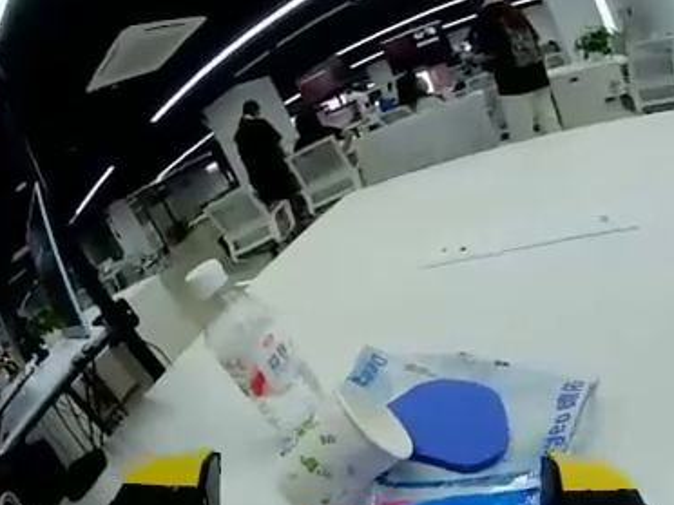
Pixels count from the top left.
Tell me which of the dark blue disc at column 457, row 415 and the bottle at column 252, row 366 is more distant from the lens. Answer in JSON.
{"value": "bottle"}
Tell me which of point column 397, row 364 and point column 111, row 277 is more distant from the lens. Answer in JSON.
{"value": "point column 111, row 277"}
Tell me which of the cup at column 343, row 446 and point column 140, row 238 is more distant from the lens. Answer in JSON.
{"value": "point column 140, row 238"}
Tell me which of point column 372, row 469 and point column 479, row 111 is more distant from the lens. Answer in JSON.
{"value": "point column 479, row 111"}
Tell me which of point column 196, row 69 and point column 604, row 482 is more distant from the lens. Answer in JSON.
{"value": "point column 196, row 69"}
How far is it from the cup at column 343, row 446 over to the dark blue disc at column 457, row 415? (in cm) Roughly is fine. Answer in JSON.
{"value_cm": 10}
How far do you reckon the bottle at column 252, row 366 is from point column 604, row 482? (in cm) Roughly is fine. Answer in JSON.
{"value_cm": 26}
